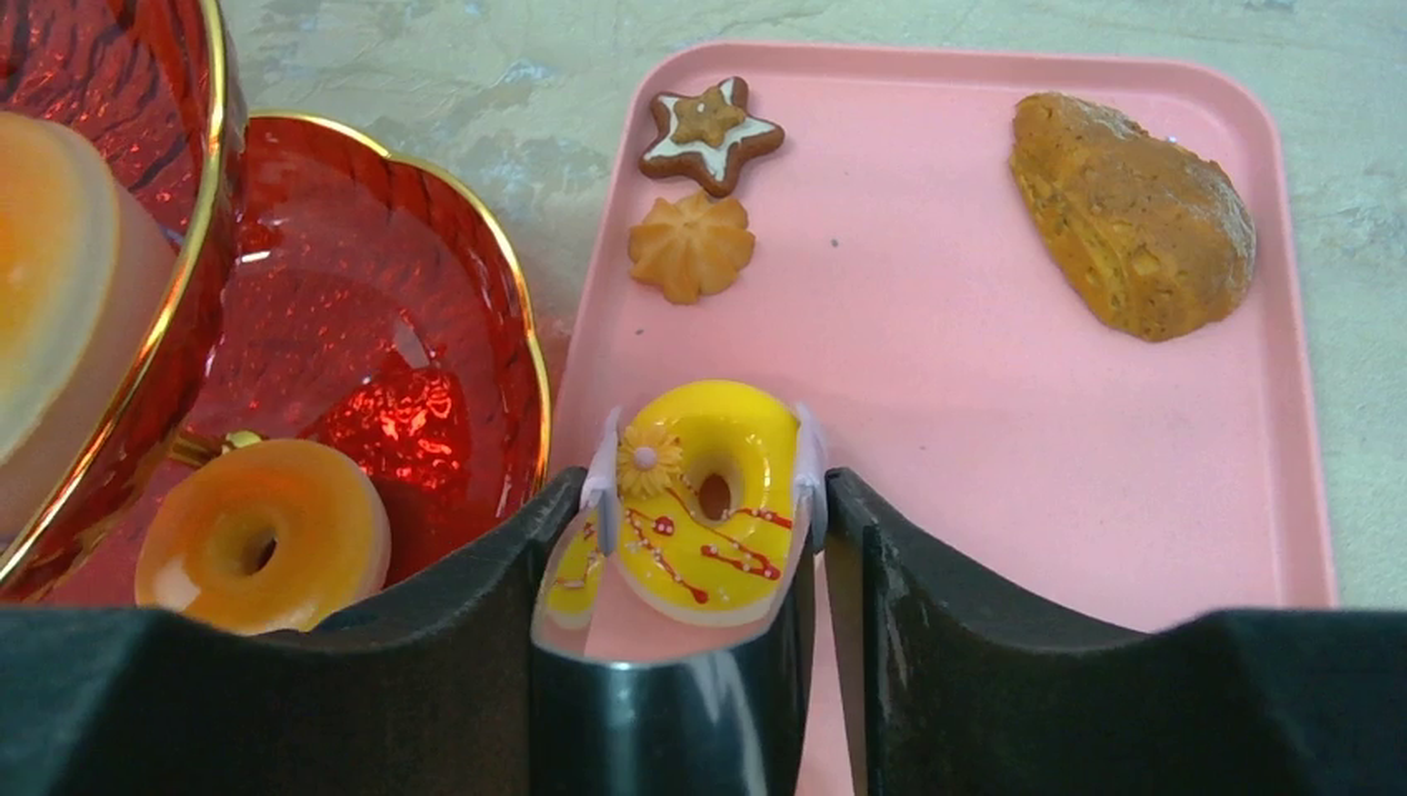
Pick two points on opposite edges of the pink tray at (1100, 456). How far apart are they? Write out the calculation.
Real size ≈ 22.3 cm
Opposite edges: (579, 320), (1305, 351)
Size in the image = √((1305 - 579)² + (351 - 320)²) = 727 px
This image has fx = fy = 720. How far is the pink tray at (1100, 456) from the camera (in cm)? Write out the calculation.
Distance = focal length · real size / size in the image = 720 · 22.3 / 727 = 22.1 cm
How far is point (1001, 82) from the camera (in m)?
0.265
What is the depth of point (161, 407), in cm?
9.9
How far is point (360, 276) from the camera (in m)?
0.257
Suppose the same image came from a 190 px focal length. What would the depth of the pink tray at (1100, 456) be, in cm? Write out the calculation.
Distance = focal length · real size / size in the image = 190 · 22.3 / 727 = 5.8 cm
